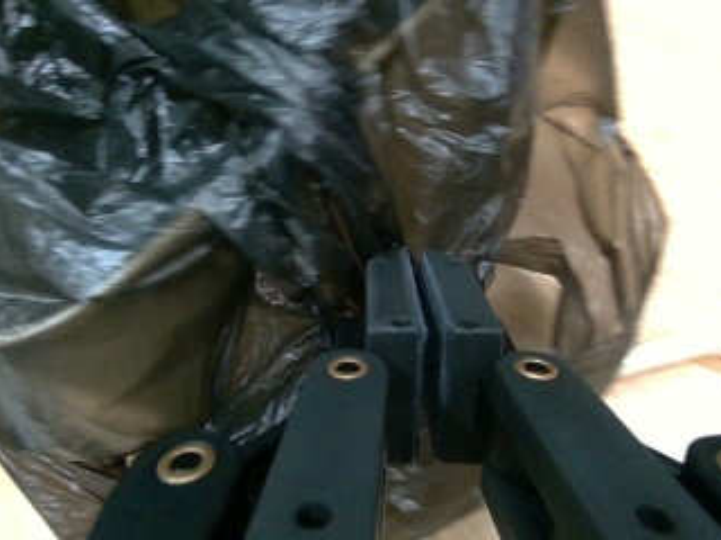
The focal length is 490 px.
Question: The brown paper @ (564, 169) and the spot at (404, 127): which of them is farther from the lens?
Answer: brown paper @ (564, 169)

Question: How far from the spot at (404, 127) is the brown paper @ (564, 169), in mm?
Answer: 74

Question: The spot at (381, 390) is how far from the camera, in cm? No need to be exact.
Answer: 7

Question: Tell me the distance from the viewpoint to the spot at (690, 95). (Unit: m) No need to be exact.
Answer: 0.27

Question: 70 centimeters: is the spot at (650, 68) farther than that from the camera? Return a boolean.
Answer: False

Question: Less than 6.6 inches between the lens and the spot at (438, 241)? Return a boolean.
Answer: True

